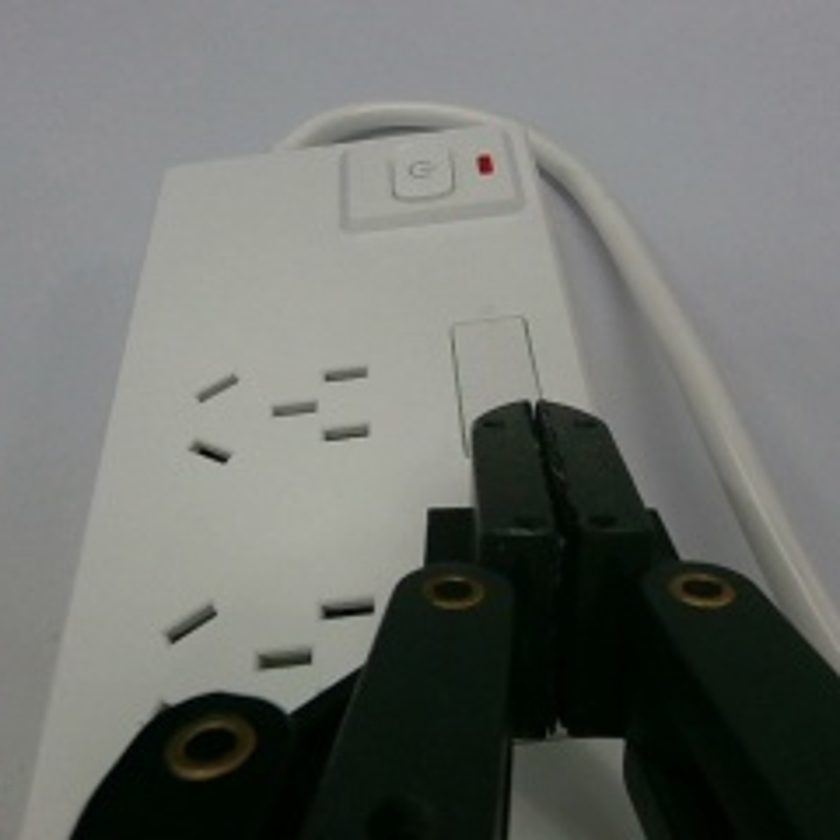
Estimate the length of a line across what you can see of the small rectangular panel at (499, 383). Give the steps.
True size ≈ 1.4 cm
Opposite edges: (455, 389), (538, 378)
Size in the image = √((538 − 455)² + (389 − 378)²) = 84 px
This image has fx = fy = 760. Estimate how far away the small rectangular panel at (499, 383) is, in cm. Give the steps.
Depth = focal length × true size / size in the image = 760 × 1.4 / 84 = 12.7 cm
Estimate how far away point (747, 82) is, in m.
0.22
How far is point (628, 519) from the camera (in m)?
0.08
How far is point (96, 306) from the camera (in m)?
0.18
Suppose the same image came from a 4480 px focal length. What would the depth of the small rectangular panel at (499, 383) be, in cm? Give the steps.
Depth = focal length × true size / size in the image = 4480 × 1.4 / 84 = 74.7 cm
